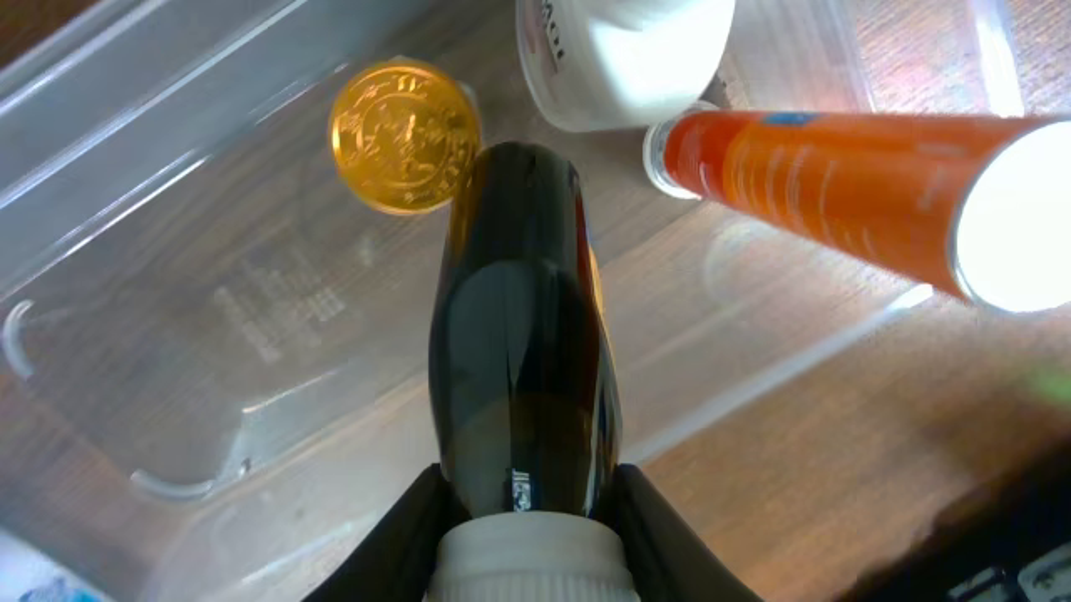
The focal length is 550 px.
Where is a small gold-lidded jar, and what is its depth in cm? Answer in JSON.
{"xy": [404, 114], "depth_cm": 13.7}
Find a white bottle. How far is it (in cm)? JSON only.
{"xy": [620, 56], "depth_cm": 10.3}
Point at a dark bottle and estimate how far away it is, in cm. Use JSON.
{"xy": [526, 410], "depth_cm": 8.1}
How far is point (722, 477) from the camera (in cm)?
25.8
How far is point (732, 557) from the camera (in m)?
0.28
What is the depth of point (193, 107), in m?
0.19
